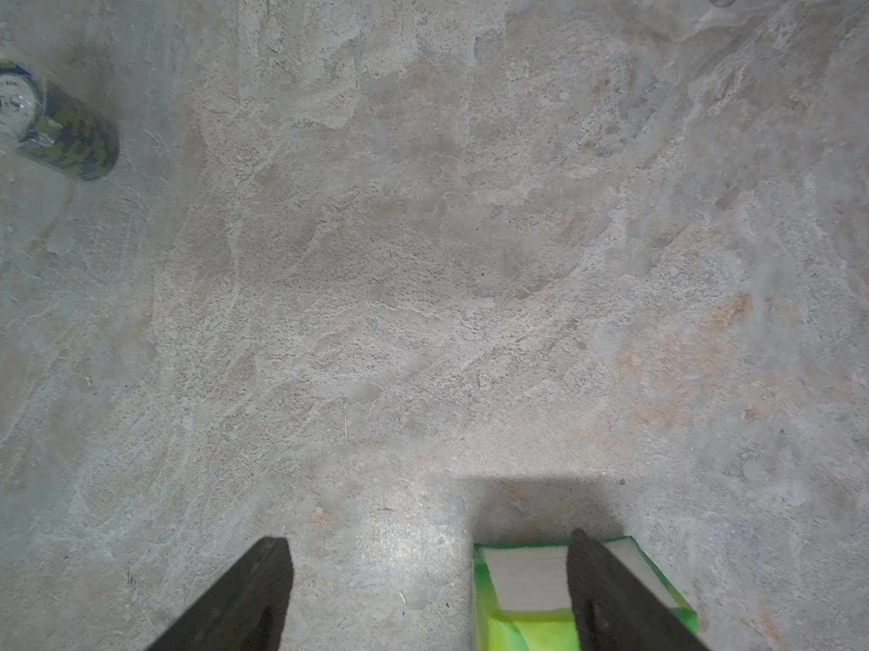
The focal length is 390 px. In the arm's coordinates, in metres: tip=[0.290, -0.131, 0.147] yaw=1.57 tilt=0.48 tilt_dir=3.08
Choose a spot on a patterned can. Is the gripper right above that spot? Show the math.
Patterned can: pixel (26, 114)
Going straight down, the gripper lands at: (426, 422)
Gap right in the picture ≈ -0.189 m
Gap up in the picture ≈ 0.150 m
Picture right, in the arm's axes = (cos(yaw), sin(yaw)) = (cos(1.57), sin(1.57)) = (0.001, 1.000)
Picture up, in the arm's axes = (-sin(yaw), cos(yaw)) = (-1.000, 0.001)
Move = gap right * picture right + gap up * picture up = -0.189 * (0.001, 1.000) + 0.150 * (-1.000, 0.001) = (-0.150, -0.189) m
New position = tip + move = (0.290, -0.131) + (-0.150, -0.189) = (0.140, -0.320) m
Distance to move = sqrt((-0.150)^2 + (-0.189)^2) = 0.241 m
Lined up (within 0.02 m)? 0.241 >= 0.02, so no
